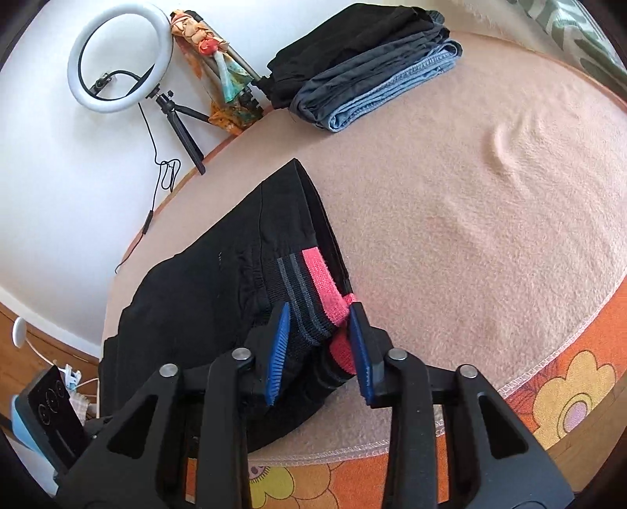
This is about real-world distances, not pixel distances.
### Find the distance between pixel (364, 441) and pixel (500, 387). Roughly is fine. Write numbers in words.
eight centimetres

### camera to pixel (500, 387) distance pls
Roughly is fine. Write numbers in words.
eight centimetres

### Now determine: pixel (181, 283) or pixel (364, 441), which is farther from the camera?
pixel (181, 283)

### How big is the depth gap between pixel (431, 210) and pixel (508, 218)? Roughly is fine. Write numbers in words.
three centimetres

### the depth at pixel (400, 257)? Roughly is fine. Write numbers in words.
fourteen centimetres

